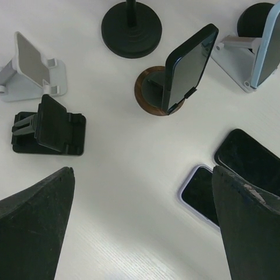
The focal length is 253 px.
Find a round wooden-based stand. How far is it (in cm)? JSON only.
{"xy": [149, 92], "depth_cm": 44.2}
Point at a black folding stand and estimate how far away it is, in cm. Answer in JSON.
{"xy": [49, 125], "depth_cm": 34.1}
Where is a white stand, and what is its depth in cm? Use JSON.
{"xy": [243, 43], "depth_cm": 42.2}
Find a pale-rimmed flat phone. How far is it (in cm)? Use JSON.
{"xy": [201, 192], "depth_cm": 41.7}
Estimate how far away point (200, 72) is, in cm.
36.9
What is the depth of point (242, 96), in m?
0.468
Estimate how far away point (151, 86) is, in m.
0.443
